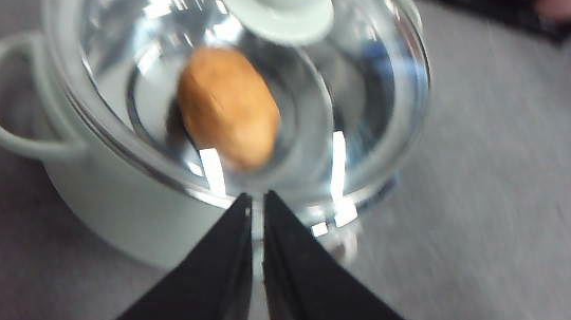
With the gripper opened to 8.7 centimetres, will the potato fit between the fingers? (yes/no)
yes
How much length does the potato have?
It comes to about 8.6 centimetres.
Along the viewing direction, how far away is the potato?
Roughly 30.2 centimetres from the viewpoint.
